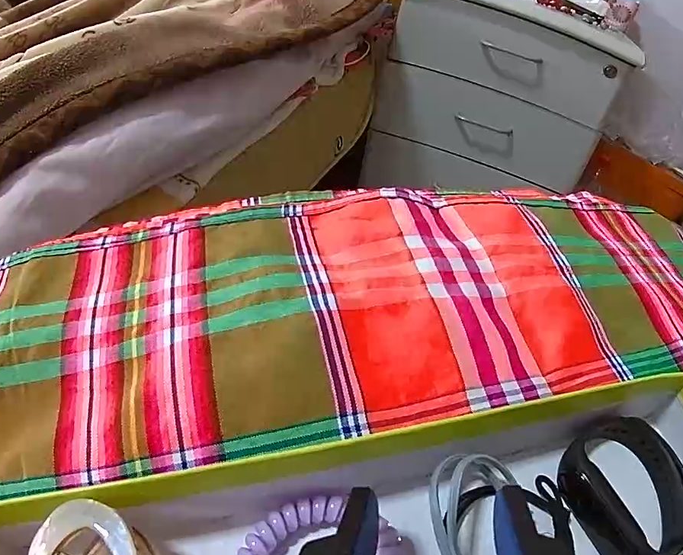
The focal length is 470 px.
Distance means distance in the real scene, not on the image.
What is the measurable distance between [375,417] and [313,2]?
0.631m

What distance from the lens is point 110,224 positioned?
0.400m

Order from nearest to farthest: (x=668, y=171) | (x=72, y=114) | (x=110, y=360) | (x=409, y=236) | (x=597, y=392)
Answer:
(x=597, y=392) < (x=110, y=360) < (x=409, y=236) < (x=72, y=114) < (x=668, y=171)

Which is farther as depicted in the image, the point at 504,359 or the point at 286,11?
the point at 286,11

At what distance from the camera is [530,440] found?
5.80 inches

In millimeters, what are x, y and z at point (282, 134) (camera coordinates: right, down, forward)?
(-85, -197, 621)

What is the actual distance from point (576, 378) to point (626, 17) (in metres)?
0.964

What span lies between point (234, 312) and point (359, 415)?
6.5 centimetres

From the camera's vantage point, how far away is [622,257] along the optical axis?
25.7 centimetres

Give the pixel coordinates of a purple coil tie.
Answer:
(289, 534)

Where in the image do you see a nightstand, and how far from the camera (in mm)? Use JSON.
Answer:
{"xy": [502, 85], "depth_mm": 698}

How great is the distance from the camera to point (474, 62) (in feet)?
2.275

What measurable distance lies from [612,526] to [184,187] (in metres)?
0.474

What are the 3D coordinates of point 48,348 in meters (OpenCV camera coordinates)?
(-0.125, 0.022, 0.168)

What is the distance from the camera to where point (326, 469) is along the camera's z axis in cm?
12.7

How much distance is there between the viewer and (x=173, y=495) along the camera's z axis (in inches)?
4.53

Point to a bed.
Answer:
(60, 85)

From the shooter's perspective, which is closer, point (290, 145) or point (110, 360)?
point (110, 360)

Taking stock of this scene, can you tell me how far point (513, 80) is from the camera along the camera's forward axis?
687 millimetres

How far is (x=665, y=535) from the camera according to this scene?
0.124 metres
